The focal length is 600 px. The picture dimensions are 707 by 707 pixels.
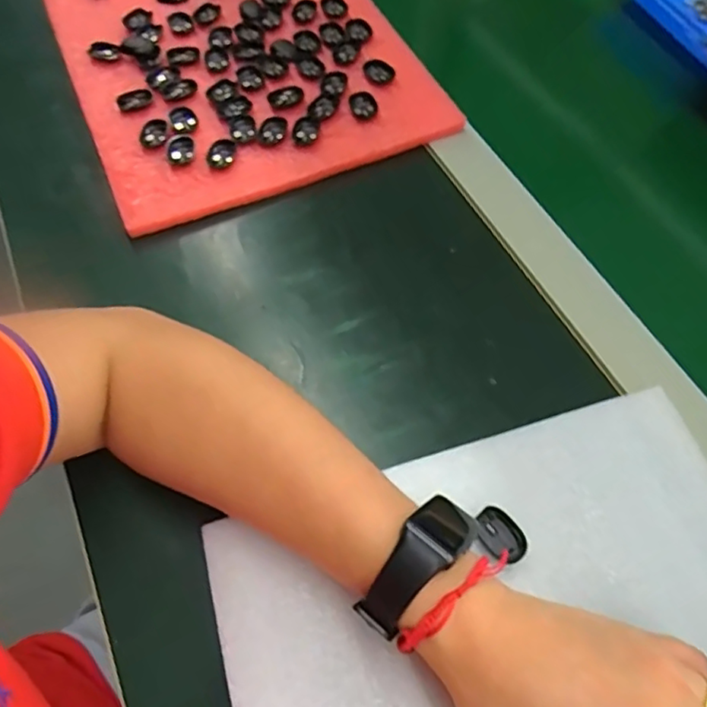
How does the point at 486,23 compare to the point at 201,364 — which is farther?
the point at 486,23

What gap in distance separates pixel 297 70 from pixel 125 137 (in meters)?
0.145

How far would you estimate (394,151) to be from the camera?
0.443 m

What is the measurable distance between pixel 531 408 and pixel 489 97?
0.947 m

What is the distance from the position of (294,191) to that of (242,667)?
299mm

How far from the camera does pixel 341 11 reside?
0.514 m

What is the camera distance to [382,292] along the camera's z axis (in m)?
0.384

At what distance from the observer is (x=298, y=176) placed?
425 mm

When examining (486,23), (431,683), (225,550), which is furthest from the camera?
(486,23)

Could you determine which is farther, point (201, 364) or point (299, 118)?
point (299, 118)

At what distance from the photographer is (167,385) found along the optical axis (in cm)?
27.4

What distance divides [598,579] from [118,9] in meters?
0.573

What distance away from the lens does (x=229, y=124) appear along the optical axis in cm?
44.9

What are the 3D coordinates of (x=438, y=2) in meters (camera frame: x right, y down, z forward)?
(0.145, -0.601, 1.030)

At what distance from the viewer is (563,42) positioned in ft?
3.150

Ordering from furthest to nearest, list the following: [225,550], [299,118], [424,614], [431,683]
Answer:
[299,118]
[225,550]
[431,683]
[424,614]

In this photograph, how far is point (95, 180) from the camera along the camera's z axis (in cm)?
44.3

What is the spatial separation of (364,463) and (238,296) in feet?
0.530

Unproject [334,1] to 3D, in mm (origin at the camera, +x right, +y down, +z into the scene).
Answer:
(-16, -303, 517)

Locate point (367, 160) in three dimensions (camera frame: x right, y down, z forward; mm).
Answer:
(10, -140, 435)

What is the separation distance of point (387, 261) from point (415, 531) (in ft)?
0.674

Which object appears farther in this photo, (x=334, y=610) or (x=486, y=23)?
(x=486, y=23)

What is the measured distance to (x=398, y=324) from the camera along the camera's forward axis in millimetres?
373
